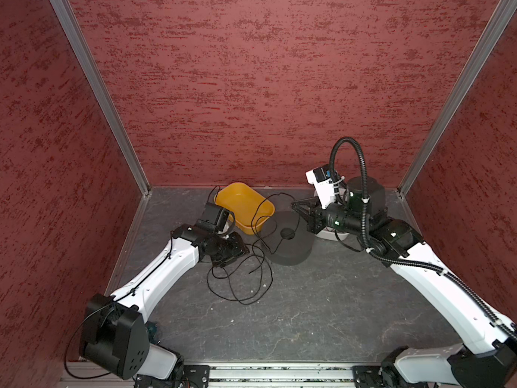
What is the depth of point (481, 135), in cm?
83.5
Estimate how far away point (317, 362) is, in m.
0.800
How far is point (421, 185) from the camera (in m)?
1.148
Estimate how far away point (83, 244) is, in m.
0.855
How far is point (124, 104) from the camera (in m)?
0.966
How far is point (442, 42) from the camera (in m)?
0.806
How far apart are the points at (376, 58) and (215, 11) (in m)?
0.493
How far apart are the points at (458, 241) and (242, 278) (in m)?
0.758
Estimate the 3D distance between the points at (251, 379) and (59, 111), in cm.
92.7
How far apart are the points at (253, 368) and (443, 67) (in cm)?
110.1
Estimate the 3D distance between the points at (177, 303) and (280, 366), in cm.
38.4
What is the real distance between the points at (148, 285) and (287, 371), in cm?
53.0
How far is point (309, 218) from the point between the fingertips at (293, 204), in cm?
6.7
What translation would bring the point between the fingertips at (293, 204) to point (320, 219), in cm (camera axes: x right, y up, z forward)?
5.1, -3.6, -8.2
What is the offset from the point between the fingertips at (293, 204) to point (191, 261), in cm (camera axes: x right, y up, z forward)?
-22.9, -12.5, -11.9
